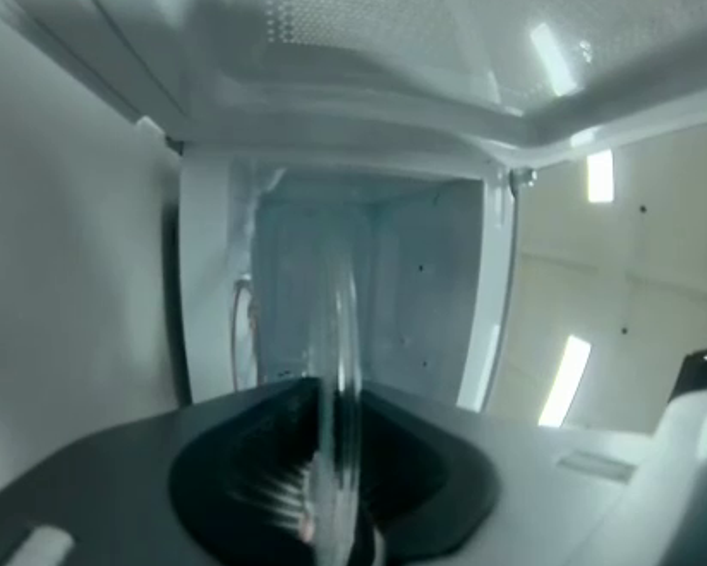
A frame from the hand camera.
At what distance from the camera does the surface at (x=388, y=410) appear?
approximately 8.5 cm
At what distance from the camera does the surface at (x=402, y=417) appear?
approximately 8.0 cm
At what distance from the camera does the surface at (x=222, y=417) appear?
approximately 6.8 cm
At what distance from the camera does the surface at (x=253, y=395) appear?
approximately 8.5 cm
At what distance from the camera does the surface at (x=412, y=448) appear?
approximately 7.2 cm
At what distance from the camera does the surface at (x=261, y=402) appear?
approximately 8.0 cm
